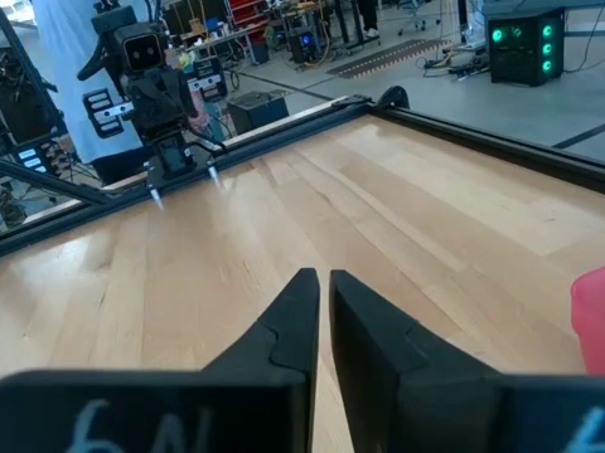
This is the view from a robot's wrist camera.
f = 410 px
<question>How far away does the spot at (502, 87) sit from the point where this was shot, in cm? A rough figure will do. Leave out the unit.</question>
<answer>304</answer>
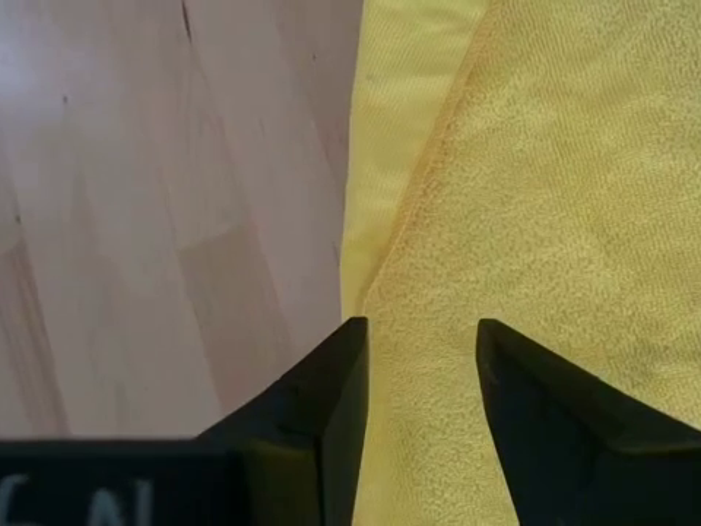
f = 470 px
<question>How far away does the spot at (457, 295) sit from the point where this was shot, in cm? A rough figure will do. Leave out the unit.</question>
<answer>22</answer>
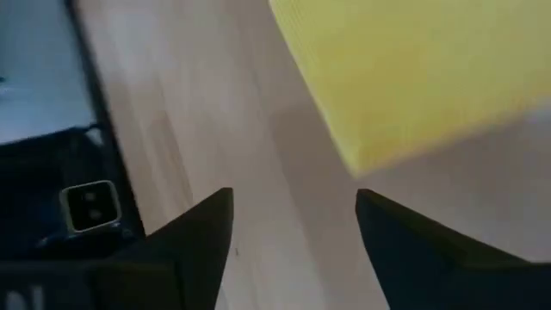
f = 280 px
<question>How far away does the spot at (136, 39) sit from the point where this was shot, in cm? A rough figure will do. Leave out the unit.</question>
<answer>26</answer>
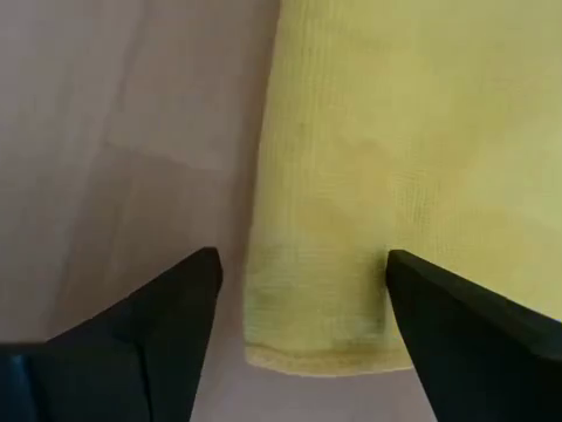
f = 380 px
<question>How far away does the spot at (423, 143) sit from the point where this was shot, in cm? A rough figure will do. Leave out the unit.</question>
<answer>13</answer>
